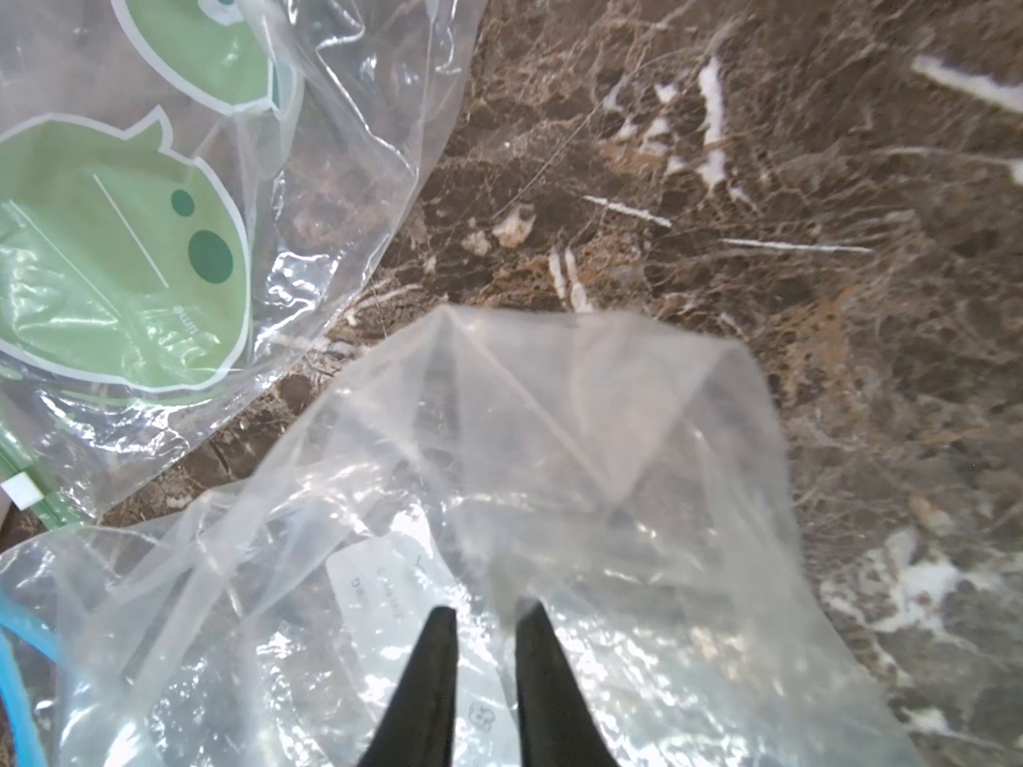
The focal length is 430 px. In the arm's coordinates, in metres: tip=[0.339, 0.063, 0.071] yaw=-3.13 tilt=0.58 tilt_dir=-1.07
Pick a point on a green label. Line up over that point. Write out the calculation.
Green label: pixel (85, 251)
Where the gripper would land: (539, 541)
Offset right in the image ~ -0.144 m
Offset up in the image ~ 0.093 m
Image right, in the arm's axes = (cos(yaw), sin(yaw)) = (cos(-3.13), sin(-3.13)) = (-1.000, -0.012)
Image up, in the arm's axes = (-sin(yaw), cos(yaw)) = (0.012, -1.000)
Move = offset right * image right + offset up * image up = -0.144 * (-1.000, -0.012) + 0.093 * (0.012, -1.000) = (0.145, -0.091) m
Goal = tip + move = (0.339, 0.063) + (0.145, -0.091) = (0.484, -0.028) m
Distance to move = sqrt(0.145**2 + (-0.091)**2) = 0.171 m
Already lined up (within 0.02 m)? 0.171 >= 0.02, so no
